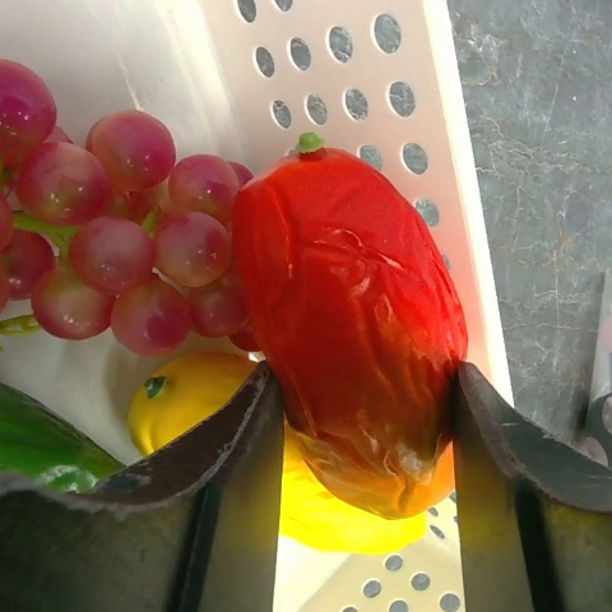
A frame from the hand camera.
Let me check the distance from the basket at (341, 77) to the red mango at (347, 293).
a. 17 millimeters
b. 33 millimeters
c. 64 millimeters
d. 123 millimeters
c.
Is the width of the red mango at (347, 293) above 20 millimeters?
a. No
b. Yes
b.
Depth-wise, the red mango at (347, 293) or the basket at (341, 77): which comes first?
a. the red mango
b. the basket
a.
